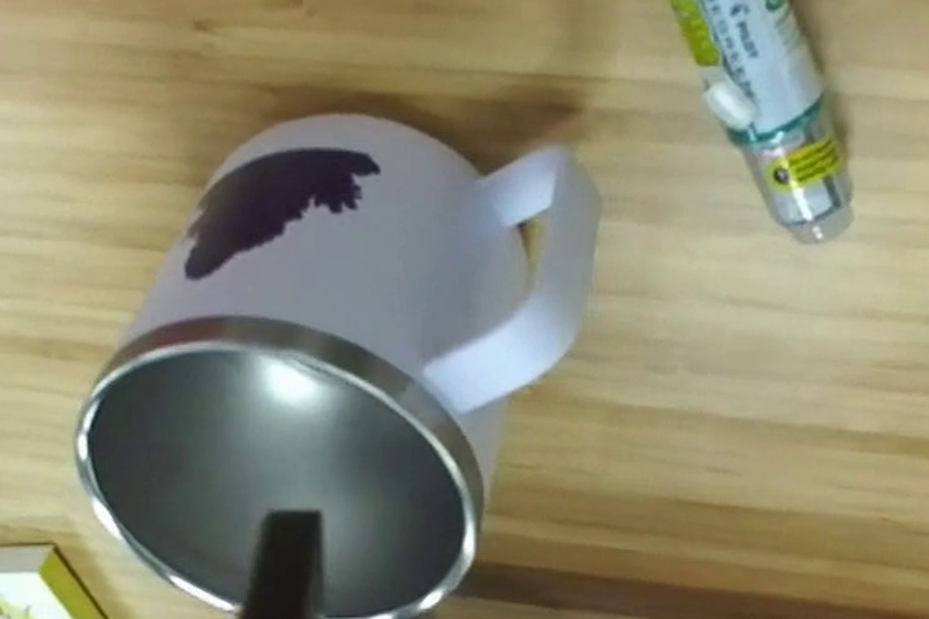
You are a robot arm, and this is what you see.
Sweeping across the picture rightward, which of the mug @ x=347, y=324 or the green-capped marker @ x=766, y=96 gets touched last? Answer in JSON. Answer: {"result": "the green-capped marker"}
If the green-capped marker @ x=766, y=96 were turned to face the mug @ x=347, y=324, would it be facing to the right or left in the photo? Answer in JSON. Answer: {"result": "left"}
